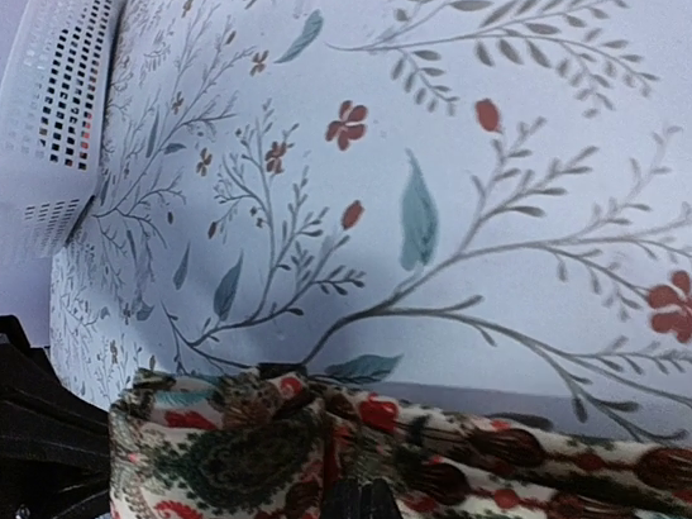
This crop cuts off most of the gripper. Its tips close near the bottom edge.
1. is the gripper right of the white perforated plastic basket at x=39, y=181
Yes.
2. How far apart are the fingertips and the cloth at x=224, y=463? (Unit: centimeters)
3 cm.
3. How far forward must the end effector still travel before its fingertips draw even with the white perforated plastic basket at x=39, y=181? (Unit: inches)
9 in.
